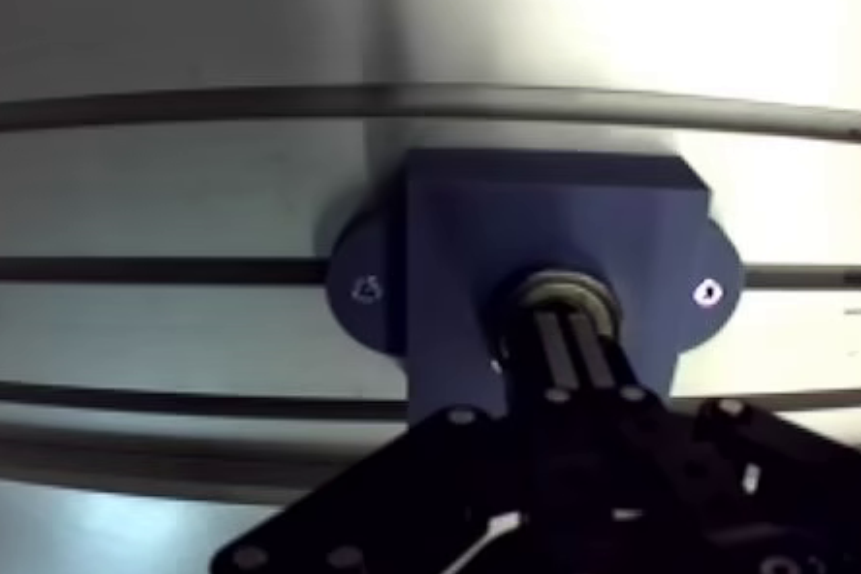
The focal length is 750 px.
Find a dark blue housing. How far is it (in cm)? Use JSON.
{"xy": [464, 231], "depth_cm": 17.9}
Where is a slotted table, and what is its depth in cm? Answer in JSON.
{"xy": [95, 154], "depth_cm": 19.3}
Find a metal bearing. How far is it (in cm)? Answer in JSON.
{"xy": [565, 293], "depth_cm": 17.9}
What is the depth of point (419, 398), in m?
0.20
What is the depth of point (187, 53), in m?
0.18
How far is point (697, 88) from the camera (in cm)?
18.4
